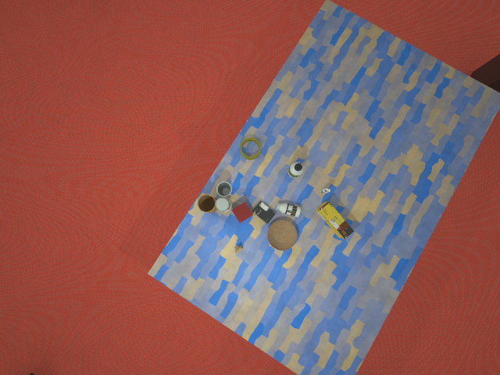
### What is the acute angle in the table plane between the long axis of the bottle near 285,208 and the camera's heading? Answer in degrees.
69°

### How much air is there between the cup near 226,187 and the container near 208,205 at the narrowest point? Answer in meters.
0.019 meters

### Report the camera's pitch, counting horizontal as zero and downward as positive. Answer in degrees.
83°

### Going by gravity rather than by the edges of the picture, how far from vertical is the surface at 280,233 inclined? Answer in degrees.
90°

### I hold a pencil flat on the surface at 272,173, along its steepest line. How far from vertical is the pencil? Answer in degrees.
90°

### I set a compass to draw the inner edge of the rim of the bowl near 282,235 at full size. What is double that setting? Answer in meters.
0.120 meters

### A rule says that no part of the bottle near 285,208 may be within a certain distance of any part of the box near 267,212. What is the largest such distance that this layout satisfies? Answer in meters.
0.013 meters

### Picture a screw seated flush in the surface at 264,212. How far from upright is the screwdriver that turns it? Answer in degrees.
0°

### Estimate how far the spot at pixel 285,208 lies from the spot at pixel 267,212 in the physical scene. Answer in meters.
0.078 meters

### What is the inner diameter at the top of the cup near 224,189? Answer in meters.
0.054 meters

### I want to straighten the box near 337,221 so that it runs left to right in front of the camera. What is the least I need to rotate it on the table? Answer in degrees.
51°

